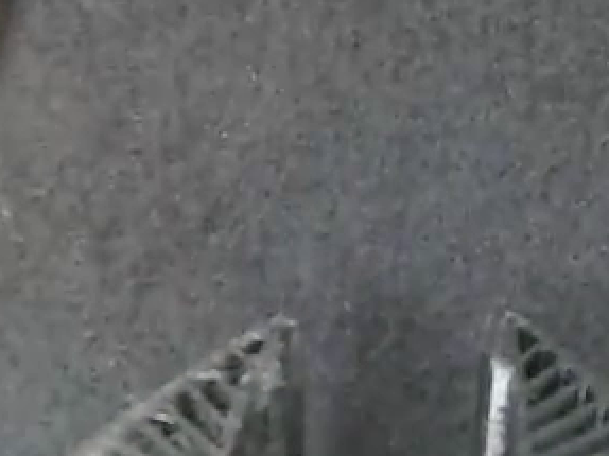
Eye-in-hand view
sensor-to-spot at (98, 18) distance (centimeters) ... 15.1
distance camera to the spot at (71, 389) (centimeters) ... 14.7
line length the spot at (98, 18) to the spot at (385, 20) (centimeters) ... 4.4
